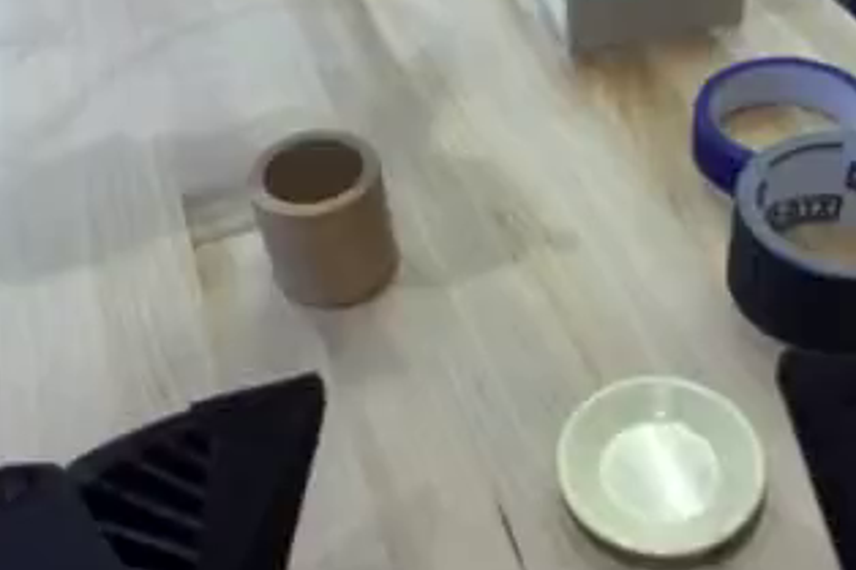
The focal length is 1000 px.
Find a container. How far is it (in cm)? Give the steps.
Pixel: (320, 214)
Endpoints: (306, 135), (343, 305)
Apparent size = √((343 - 306)² + (305 - 135)²) = 174 px
True size ≈ 7.9 cm
Depth = focal length × true size / apparent size = 1000 × 7.9 / 174 = 45.4 cm
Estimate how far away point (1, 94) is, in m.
0.58
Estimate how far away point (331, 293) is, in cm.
44.8
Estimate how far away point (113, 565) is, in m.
0.12
